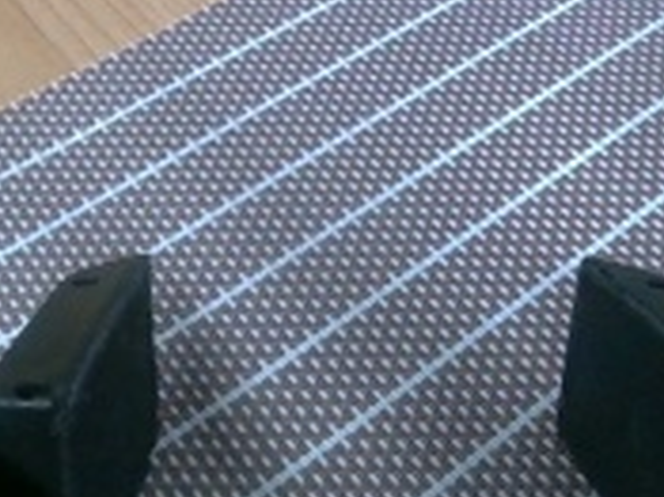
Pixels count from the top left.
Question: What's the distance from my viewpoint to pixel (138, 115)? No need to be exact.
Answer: 5 inches.

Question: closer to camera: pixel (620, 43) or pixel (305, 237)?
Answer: Pixel (305, 237).

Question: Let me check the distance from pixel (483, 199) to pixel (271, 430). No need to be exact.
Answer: 2 inches.

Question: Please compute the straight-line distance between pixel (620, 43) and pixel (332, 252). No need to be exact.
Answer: 3 inches.

